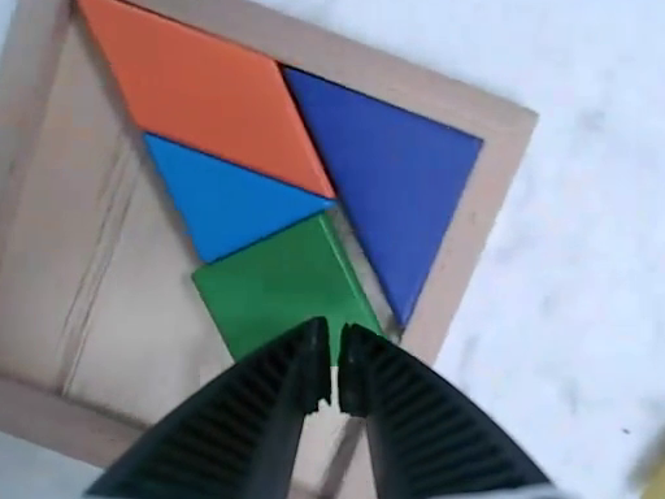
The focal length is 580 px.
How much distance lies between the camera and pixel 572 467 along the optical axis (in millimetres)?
147

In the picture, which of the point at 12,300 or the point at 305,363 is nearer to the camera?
the point at 305,363

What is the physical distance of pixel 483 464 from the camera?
0.085 metres

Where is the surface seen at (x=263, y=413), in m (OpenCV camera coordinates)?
(-0.012, 0.027, 0.098)

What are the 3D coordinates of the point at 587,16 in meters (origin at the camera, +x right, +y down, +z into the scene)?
(0.056, -0.052, 0.128)

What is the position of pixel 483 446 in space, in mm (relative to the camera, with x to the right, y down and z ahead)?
(23, 30, 88)

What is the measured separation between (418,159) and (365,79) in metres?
0.021

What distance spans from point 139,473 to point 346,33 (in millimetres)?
99

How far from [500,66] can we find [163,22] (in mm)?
75

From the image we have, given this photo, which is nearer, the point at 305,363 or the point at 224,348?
the point at 305,363

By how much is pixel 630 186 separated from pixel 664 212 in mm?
10

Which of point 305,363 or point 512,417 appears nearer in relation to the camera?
point 305,363

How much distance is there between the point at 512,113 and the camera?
0.126 metres

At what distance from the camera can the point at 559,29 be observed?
5.08 inches

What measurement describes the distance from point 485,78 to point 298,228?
54mm

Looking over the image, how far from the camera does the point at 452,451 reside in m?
0.088

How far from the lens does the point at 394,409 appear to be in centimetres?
9.8

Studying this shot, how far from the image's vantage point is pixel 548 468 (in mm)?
147

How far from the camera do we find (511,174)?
0.128m

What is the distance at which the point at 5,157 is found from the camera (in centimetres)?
14.0

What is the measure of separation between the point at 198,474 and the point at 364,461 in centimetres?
6.7
